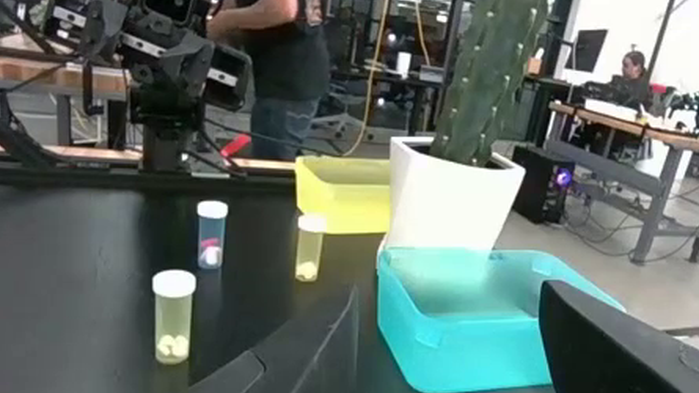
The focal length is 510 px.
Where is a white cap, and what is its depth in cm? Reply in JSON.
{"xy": [172, 280], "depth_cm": 33.9}
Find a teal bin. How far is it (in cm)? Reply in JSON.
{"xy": [457, 304], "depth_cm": 48.2}
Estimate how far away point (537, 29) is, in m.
0.467
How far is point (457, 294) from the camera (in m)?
0.479
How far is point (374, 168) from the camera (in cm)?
72.9
